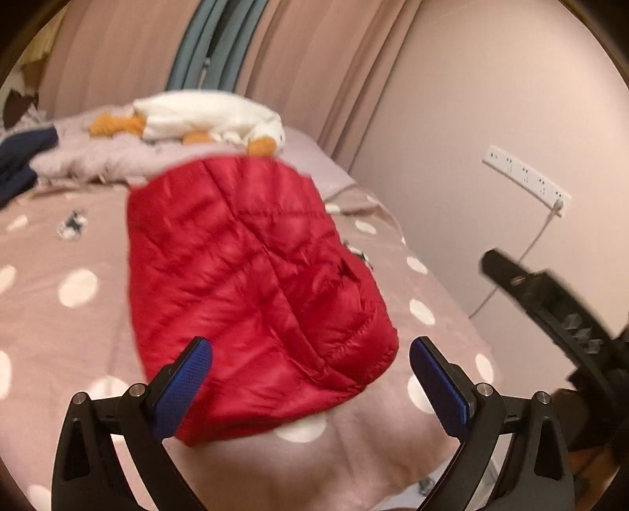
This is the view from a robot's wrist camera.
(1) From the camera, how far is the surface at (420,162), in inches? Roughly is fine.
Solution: 43 in
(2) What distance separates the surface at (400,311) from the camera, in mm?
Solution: 404 mm
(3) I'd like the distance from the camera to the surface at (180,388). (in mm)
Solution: 77 mm
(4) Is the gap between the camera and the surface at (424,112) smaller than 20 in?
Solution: nope
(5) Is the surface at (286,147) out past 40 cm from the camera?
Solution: yep
